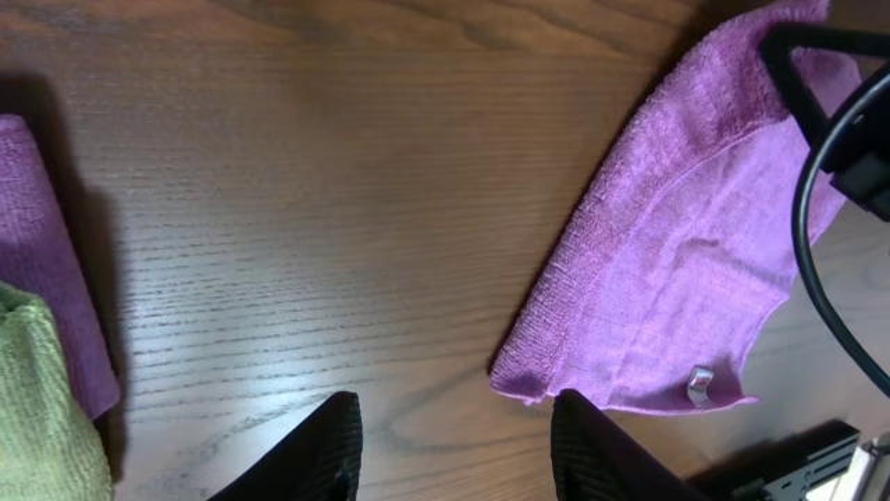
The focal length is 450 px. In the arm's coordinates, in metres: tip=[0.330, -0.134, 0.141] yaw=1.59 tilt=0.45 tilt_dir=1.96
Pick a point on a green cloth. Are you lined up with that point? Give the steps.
Green cloth: pixel (53, 464)
Spot straight below the gripper: (324, 236)
Error right in the image ~ -0.108 m
Error up in the image ~ -0.063 m
Image right, in the arm's axes = (cos(yaw), sin(yaw)) = (cos(1.59), sin(1.59)) = (-0.019, 1.000)
Image up, in the arm's axes = (-sin(yaw), cos(yaw)) = (-1.000, -0.019)
Move = error right * image right + error up * image up = -0.108 * (-0.019, 1.000) + (-0.063) * (-1.000, -0.019) = (0.065, -0.107) m
New position = tip + move = (0.330, -0.134) + (0.065, -0.107) = (0.395, -0.241) m
Length of the move = sqrt(0.065**2 + (-0.107)**2) = 0.125 m
Lined up (within 0.02 m)? 0.125 >= 0.02, so no
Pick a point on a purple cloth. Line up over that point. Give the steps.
Purple cloth: pixel (38, 262)
Spot straight below the gripper: (324, 236)
Error right in the image ~ -0.104 m
Error up in the image ~ 0.008 m, ignoring height (the point only appears below the landing spot because of the viewpoint)
Image right, in the arm's axes = (cos(yaw), sin(yaw)) = (cos(1.59), sin(1.59)) = (-0.019, 1.000)
Image up, in the arm's axes = (-sin(yaw), cos(yaw)) = (-1.000, -0.019)
Move = error right * image right + error up * image up = -0.104 * (-0.019, 1.000) + 0.008 * (-1.000, -0.019) = (-0.006, -0.104) m
New position = tip + move = (0.330, -0.134) + (-0.006, -0.104) = (0.324, -0.238) m
Length of the move = sqrt((-0.006)**2 + (-0.104)**2) = 0.104 m
Lined up before moving (within 0.02 m)? 0.104 >= 0.02, so no
